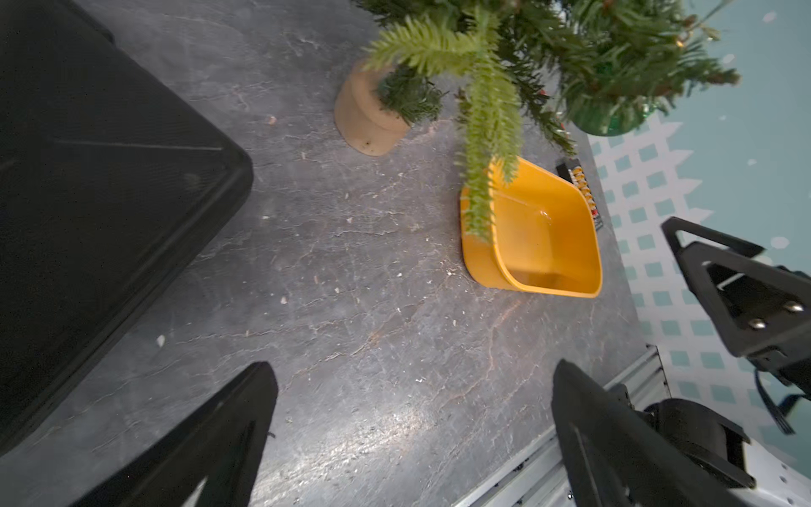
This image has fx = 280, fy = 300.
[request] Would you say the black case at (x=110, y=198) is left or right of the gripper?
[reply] left
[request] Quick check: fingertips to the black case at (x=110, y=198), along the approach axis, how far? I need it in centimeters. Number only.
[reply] 7.5
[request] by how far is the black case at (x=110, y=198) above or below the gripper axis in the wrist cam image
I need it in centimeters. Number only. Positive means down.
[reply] -4.4
